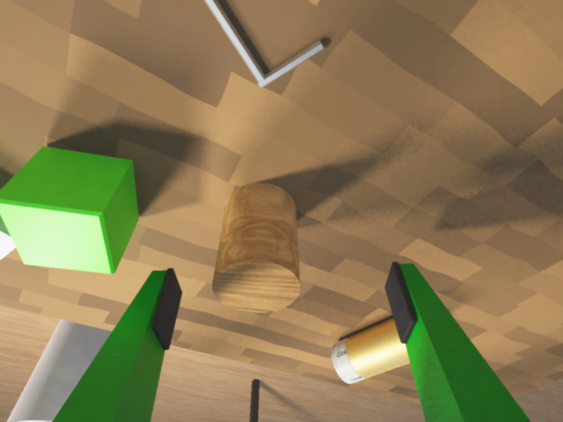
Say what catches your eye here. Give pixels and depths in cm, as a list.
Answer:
- battery (369, 352): 20.1 cm
- cylinder (258, 250): 11.2 cm
- cube (71, 209): 10.7 cm

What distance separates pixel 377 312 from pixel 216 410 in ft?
8.42

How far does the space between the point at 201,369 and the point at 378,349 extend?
194.3cm

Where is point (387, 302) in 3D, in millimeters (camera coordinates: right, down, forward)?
(63, 54, 199)

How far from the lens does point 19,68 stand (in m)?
0.11

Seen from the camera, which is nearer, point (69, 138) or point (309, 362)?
point (69, 138)

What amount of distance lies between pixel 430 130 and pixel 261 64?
0.215 feet

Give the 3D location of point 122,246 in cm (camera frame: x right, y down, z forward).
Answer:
(-6.3, 1.4, 13.3)

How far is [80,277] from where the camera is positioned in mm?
181

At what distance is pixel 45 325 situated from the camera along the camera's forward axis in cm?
156.3

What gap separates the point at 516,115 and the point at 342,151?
0.06 meters

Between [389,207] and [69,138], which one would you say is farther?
[389,207]

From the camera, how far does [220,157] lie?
0.13 metres

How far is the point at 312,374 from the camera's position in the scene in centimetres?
26.8

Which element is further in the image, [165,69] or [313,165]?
[313,165]

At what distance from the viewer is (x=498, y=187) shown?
0.14 metres

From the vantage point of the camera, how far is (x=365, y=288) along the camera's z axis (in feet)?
0.62

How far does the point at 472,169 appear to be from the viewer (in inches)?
5.35
